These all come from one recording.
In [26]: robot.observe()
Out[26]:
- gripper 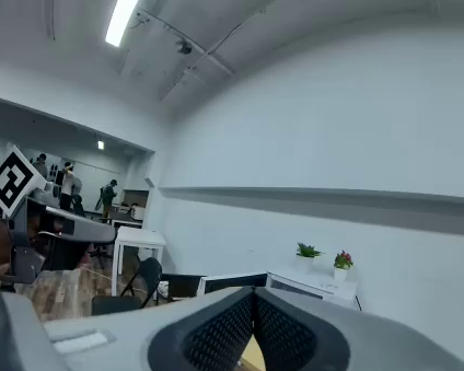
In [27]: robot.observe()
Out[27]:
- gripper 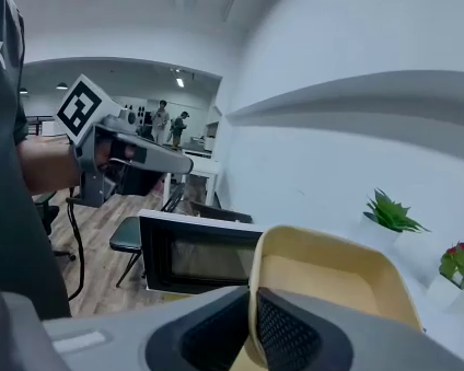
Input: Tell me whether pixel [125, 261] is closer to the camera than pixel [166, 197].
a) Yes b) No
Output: a) Yes
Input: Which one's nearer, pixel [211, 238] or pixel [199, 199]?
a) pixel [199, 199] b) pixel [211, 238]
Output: b) pixel [211, 238]
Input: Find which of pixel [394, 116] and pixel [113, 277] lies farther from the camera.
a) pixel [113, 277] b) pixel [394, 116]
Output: a) pixel [113, 277]
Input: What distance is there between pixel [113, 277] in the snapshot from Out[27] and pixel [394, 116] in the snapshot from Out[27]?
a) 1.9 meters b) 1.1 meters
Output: a) 1.9 meters
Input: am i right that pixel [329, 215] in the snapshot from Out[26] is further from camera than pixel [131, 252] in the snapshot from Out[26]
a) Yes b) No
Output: b) No
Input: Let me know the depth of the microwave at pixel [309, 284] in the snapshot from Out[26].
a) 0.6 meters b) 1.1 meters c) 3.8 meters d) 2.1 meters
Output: a) 0.6 meters
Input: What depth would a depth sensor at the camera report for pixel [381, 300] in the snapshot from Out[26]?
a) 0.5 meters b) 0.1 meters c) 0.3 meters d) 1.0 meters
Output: a) 0.5 meters
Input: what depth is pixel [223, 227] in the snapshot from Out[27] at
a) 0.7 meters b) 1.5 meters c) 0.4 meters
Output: c) 0.4 meters
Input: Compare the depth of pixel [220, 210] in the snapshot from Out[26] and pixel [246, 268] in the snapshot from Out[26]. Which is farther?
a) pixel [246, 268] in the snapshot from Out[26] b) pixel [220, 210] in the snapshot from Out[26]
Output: b) pixel [220, 210] in the snapshot from Out[26]
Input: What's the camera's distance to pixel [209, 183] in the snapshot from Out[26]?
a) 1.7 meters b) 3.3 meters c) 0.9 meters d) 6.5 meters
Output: a) 1.7 meters
